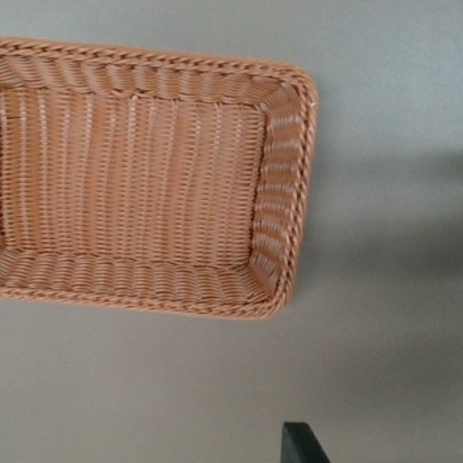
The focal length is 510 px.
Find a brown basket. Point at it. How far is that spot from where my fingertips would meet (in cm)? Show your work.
Where the fingertips would meet: pixel (133, 449), depth ≈ 16.4 cm
Brown basket: pixel (122, 177), depth ≈ 53.5 cm
Ahead = object depth - fingertip depth = 53.5 - 16.4 = 37.1 cm
Right of the fingertips ≈ -3.5 cm
Down from the fingertips ≈ -14.7 cm
Total distance = √(ahead² + right² + down²) = √(37.1² + (-3.5)² + (-14.7)²) = 40.1 cm
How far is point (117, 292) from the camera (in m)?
0.52
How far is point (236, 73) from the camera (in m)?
0.46
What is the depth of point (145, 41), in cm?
50.6
